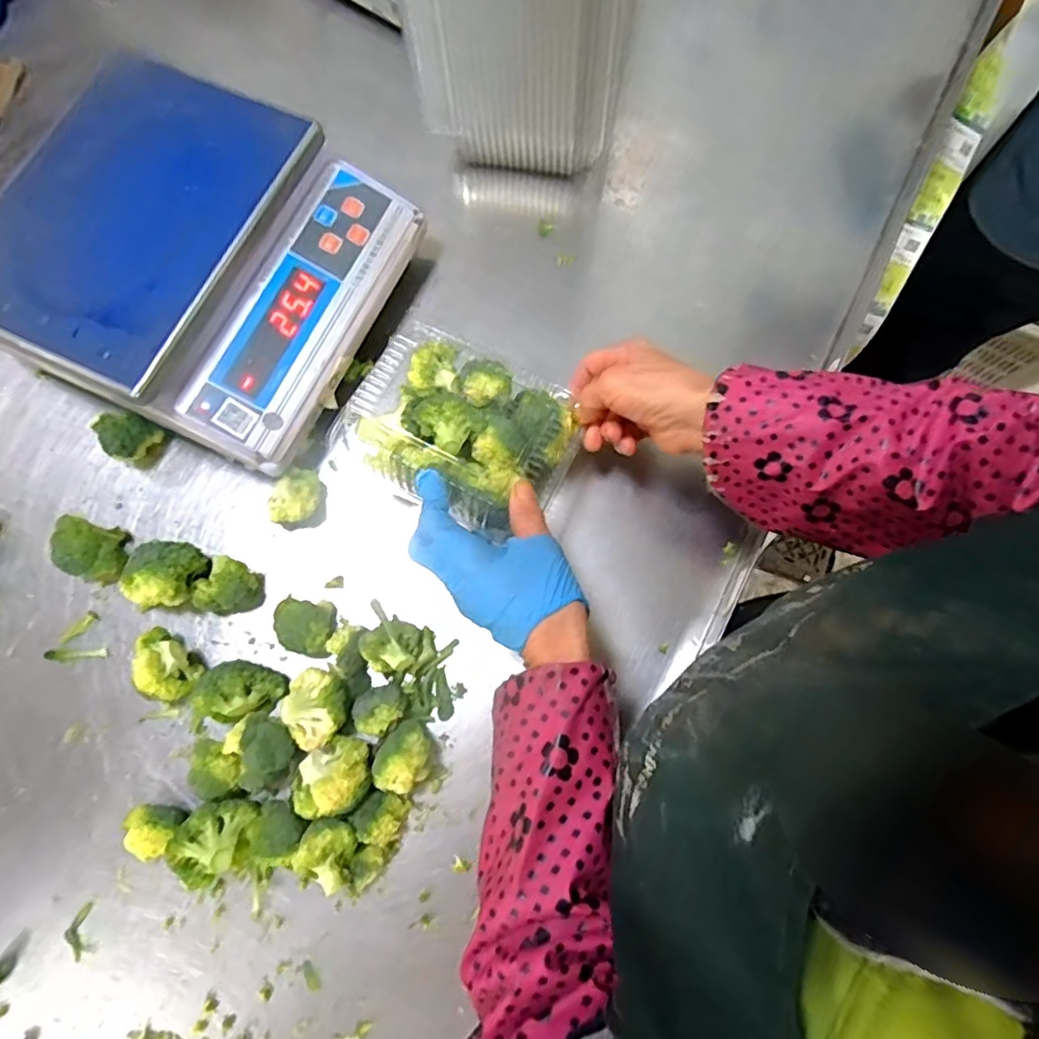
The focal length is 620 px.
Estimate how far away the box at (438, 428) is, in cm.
48.9
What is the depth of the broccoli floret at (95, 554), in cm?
52.7
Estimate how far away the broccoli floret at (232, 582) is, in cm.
51.5
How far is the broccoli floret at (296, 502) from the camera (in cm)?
54.0
